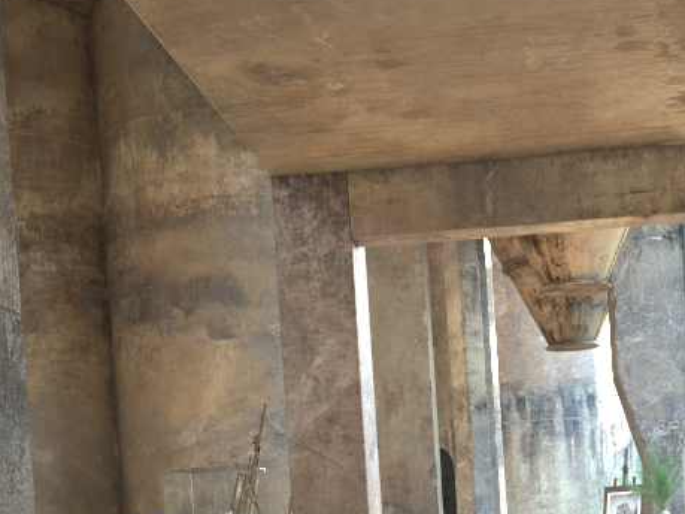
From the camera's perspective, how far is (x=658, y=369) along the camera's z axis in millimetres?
16440

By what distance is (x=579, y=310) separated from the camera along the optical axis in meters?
19.3

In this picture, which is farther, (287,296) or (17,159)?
(17,159)

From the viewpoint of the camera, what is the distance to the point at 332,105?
30.6 ft

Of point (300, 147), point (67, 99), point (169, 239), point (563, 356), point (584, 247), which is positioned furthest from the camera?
point (67, 99)

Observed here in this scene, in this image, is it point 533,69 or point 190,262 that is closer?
point 533,69

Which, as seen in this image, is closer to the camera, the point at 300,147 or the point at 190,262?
the point at 300,147

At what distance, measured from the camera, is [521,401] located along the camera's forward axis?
77.3 ft

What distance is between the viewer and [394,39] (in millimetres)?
8220

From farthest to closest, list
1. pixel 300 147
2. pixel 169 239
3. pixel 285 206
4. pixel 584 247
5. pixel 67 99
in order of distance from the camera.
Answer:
pixel 67 99
pixel 169 239
pixel 584 247
pixel 285 206
pixel 300 147

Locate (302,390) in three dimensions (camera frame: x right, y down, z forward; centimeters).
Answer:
(-33, 105, 1057)

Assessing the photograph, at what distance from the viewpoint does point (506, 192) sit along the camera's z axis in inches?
418

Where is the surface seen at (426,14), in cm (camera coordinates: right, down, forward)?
(49, -133, 787)

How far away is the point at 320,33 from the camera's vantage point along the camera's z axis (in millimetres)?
8107

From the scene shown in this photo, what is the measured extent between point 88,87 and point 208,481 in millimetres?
20008

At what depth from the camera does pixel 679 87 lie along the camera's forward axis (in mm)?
9167

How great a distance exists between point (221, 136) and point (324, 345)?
15.2 meters

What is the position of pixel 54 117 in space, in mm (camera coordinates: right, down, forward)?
(-5406, -2499, 27055)

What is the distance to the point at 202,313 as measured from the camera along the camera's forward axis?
24863 mm

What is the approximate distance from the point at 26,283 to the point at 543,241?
13.8 meters

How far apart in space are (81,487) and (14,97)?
24.1 ft

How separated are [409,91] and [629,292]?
8.35m

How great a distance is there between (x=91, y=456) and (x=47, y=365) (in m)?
1.89
